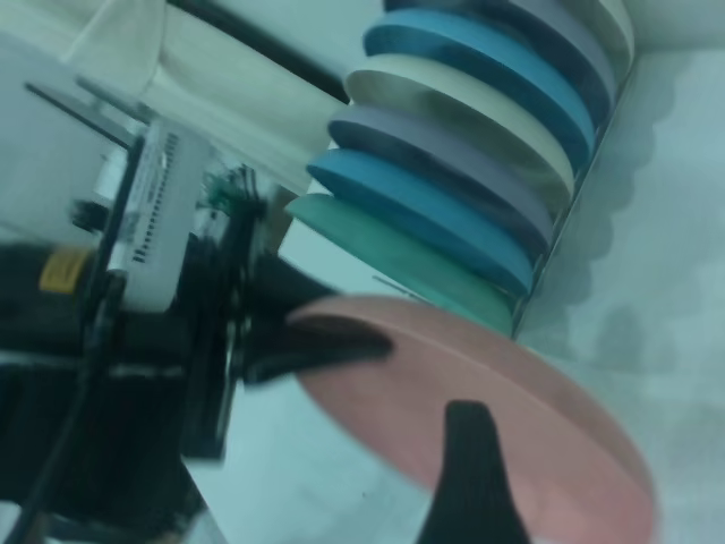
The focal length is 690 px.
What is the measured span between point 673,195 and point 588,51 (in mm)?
115

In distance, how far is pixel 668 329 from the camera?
1.474 feet

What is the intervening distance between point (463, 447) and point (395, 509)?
51.0 centimetres

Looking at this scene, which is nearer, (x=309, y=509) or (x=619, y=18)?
(x=619, y=18)

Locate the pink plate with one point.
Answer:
(545,452)

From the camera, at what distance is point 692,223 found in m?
0.46

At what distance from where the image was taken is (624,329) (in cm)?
47.5

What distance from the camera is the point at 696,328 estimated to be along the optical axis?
0.43 metres

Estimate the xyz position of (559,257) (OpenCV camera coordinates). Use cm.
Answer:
(15.9, -1.6, 54.4)

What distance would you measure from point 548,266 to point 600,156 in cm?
9.6

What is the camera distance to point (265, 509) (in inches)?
29.25

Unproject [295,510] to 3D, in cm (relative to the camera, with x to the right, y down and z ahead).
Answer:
(-6.2, 23.5, 69.9)

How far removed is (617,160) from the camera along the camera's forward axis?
1.745 ft

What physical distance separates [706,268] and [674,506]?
149 mm

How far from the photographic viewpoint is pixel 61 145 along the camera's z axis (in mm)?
1693

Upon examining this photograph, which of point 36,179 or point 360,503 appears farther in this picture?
point 36,179

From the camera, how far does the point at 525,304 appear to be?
549 mm

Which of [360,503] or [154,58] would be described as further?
[154,58]
